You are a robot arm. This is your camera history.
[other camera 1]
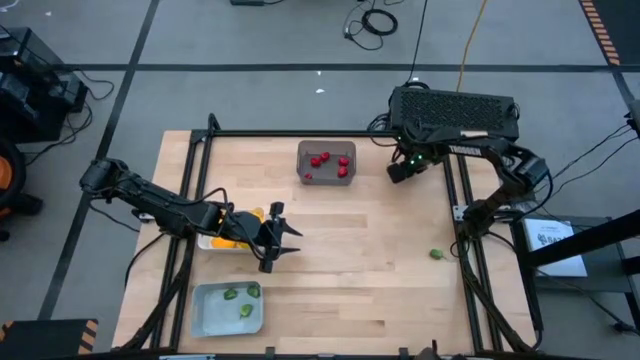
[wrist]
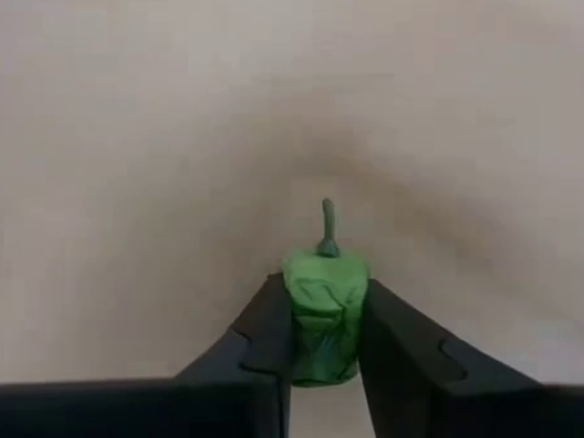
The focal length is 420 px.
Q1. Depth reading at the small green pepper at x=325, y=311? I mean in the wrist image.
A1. 9 cm

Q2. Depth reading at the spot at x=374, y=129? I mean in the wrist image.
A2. 10 cm

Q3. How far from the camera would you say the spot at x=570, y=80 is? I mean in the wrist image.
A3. 10 cm

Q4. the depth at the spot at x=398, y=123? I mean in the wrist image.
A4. 10 cm

